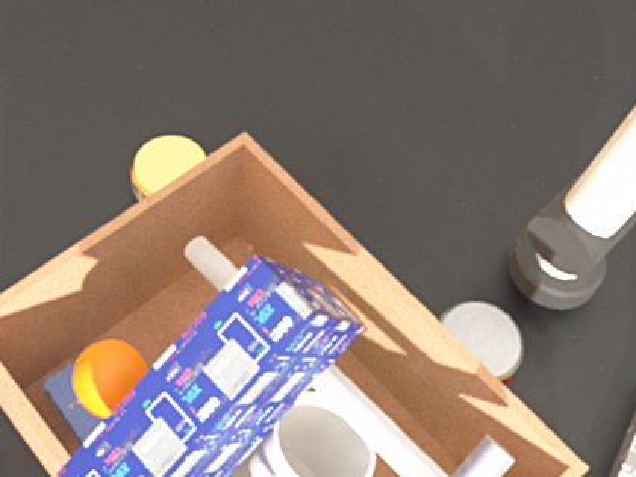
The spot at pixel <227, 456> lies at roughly 70.0 centimeters from the camera.
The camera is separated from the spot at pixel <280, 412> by 73.3 centimeters.
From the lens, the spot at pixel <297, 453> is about 85.0 centimeters away.
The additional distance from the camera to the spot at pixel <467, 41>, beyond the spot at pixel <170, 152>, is 16.4 centimeters.
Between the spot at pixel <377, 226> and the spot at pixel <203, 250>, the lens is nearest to the spot at pixel <203, 250>.
